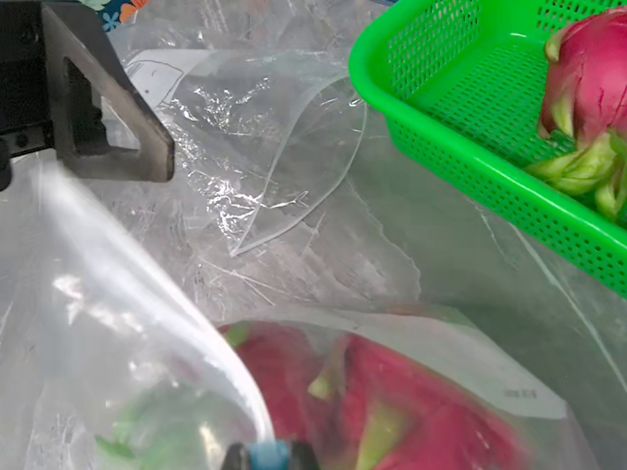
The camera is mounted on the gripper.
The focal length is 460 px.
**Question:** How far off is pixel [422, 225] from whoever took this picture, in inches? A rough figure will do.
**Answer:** About 17 inches.

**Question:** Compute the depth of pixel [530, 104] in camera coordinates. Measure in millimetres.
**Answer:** Pixel [530, 104] sits about 472 millimetres away.

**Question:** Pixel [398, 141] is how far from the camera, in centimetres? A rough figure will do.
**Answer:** Approximately 44 centimetres.

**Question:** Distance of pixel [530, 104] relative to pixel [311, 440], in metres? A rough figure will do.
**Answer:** About 0.38 metres, straight-line.

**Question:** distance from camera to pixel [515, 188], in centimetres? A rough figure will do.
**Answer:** Maybe 32 centimetres.

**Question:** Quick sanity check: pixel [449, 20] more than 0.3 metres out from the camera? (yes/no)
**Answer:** Yes.

